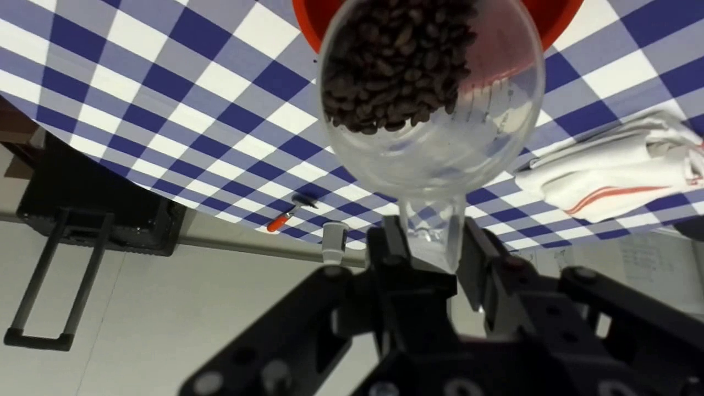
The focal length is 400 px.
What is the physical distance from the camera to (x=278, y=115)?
0.428m

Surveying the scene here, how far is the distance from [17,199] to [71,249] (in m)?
0.224

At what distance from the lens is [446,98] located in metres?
0.171

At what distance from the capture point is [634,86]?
34.6cm

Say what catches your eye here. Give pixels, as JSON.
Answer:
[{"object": "transparent jar", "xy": [429, 164]}]

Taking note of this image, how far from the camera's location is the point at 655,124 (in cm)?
37.8

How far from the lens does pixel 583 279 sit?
0.119 metres

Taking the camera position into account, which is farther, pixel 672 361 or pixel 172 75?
pixel 172 75

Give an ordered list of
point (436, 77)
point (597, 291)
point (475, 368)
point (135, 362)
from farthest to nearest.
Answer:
point (135, 362) → point (436, 77) → point (597, 291) → point (475, 368)

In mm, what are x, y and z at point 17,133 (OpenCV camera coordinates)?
(-991, -192, 1195)

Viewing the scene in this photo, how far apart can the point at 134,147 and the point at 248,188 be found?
0.511 ft

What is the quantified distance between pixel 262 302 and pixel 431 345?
133.4cm

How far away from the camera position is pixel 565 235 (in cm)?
64.1

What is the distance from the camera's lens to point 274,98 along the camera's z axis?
402mm

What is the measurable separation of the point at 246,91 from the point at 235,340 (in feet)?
1.112

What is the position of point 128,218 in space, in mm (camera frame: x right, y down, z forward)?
(-663, 57, 1193)

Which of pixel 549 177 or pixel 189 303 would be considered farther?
pixel 189 303

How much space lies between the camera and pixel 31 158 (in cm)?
125.1
